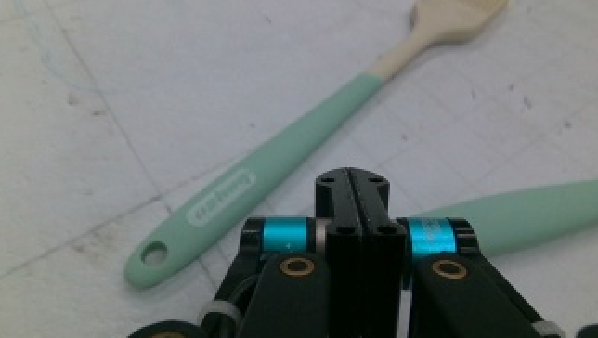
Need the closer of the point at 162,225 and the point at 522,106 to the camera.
The point at 162,225

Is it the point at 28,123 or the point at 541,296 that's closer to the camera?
The point at 541,296

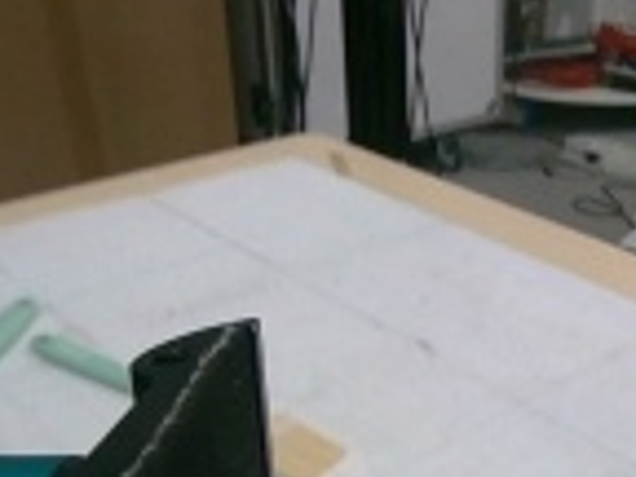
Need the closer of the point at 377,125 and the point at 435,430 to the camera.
The point at 435,430

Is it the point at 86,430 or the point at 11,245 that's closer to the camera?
The point at 86,430

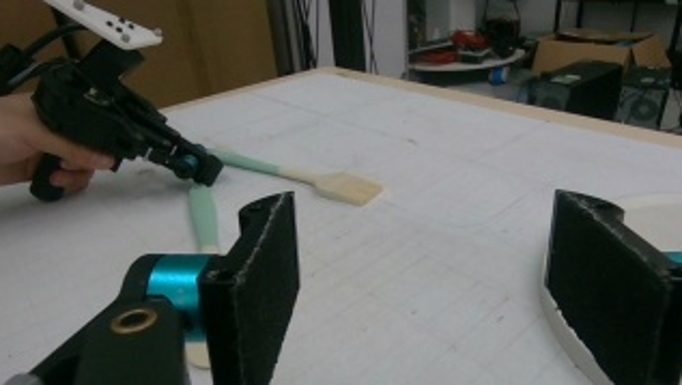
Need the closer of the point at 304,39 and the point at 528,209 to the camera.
The point at 528,209

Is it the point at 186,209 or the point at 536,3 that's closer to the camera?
The point at 186,209

